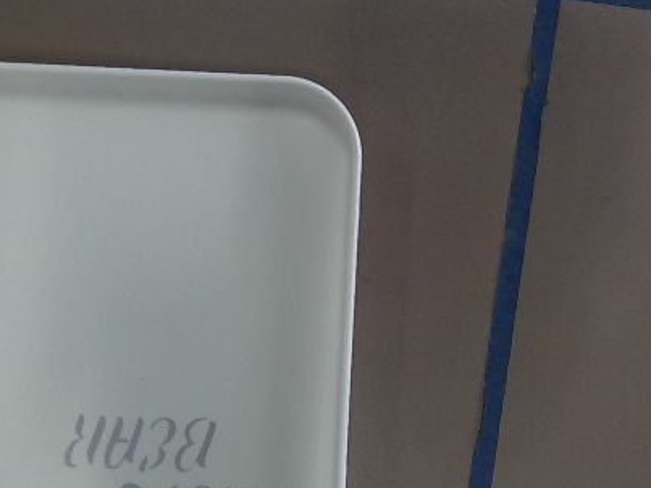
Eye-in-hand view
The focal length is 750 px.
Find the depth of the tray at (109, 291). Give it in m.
0.338 m
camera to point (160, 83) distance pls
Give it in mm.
335 mm
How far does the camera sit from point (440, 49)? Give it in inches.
13.0 in
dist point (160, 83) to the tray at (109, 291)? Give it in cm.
9.4 cm
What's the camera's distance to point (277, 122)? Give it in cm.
33.2 cm
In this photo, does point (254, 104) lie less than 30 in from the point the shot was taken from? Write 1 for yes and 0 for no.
1
